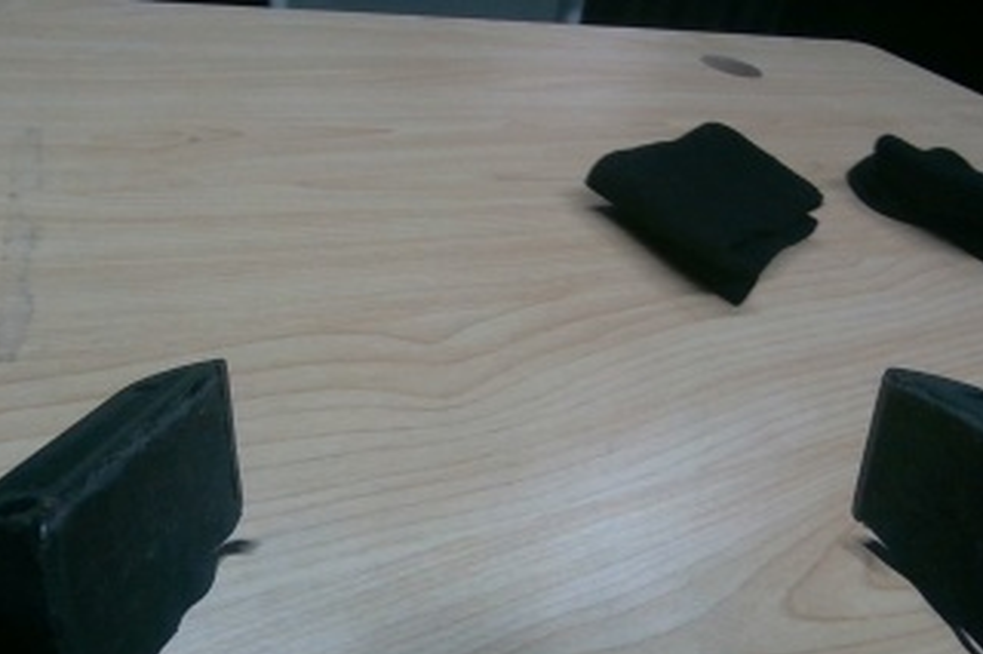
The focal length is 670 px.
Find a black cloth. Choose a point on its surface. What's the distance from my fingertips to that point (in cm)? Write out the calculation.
Where the fingertips would meet: pixel (542, 413), depth ≈ 11.4 cm
Black cloth: pixel (714, 204), depth ≈ 28.0 cm
Forward = object depth - fingertip depth = 28.0 - 11.4 = 16.6 cm
Right of the fingertips ≈ 8.7 cm
Down from the fingertips ≈ -7.7 cm
Distance = √(forward² + right² + down²) = √(16.6² + 8.7² + (-7.7)²) = 20.3 cm
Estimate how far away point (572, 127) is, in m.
0.379
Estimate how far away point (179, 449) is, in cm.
7.4
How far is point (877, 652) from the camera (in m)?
0.161
